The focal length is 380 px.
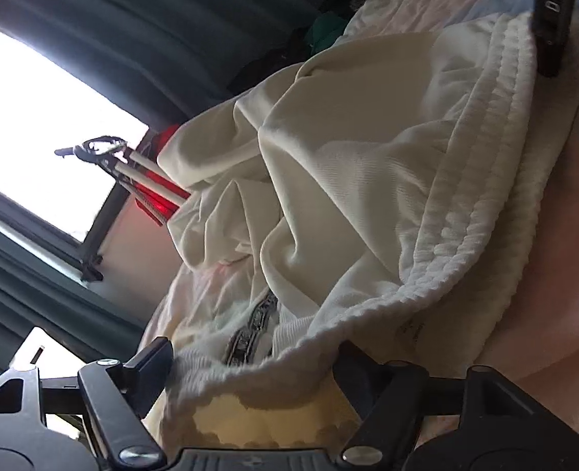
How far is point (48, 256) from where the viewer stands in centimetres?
157.7

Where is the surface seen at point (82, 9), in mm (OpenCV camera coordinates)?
(-910, -1053, 1321)

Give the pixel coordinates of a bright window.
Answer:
(19, 127)

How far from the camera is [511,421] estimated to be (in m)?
0.064

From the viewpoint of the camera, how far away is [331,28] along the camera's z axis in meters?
1.194

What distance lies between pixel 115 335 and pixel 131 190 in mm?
807

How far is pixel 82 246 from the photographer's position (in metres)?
1.668

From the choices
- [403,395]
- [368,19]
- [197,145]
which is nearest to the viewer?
[403,395]

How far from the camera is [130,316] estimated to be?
165.8 centimetres

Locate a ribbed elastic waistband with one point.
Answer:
(478, 204)

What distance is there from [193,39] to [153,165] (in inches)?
27.51

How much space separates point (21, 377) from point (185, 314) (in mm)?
425

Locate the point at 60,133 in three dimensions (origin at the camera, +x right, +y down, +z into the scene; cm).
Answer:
(-109.5, -51.3, 155.4)

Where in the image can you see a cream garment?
(351, 164)

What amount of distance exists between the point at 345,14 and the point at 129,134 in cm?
108.7

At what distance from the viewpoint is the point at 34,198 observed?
1593 millimetres

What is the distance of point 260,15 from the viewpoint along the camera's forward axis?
1.571m

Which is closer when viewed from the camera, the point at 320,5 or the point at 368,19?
the point at 368,19

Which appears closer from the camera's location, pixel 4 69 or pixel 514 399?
pixel 514 399

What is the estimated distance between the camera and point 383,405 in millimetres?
77
